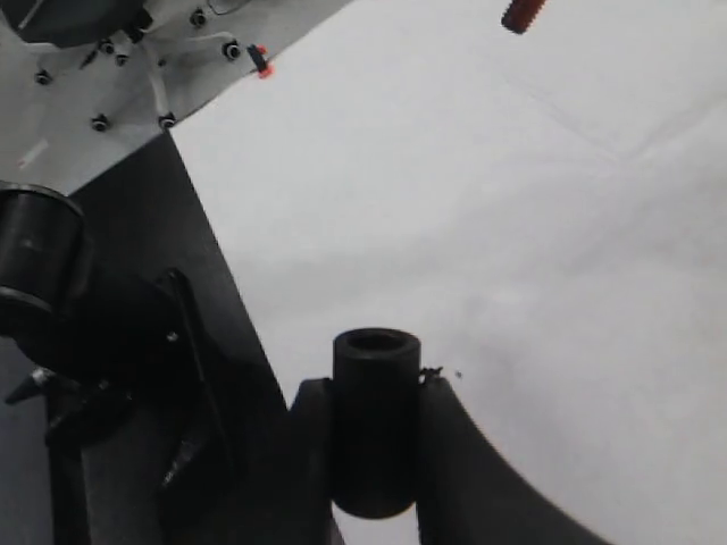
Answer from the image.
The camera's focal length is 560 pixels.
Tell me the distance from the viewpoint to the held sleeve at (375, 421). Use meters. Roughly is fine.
0.10 m

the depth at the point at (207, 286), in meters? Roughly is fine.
0.52 m

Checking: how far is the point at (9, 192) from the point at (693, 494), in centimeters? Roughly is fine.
47 cm

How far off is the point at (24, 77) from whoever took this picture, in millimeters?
2828 mm

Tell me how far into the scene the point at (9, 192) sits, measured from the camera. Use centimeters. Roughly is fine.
40 cm

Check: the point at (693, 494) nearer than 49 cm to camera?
yes

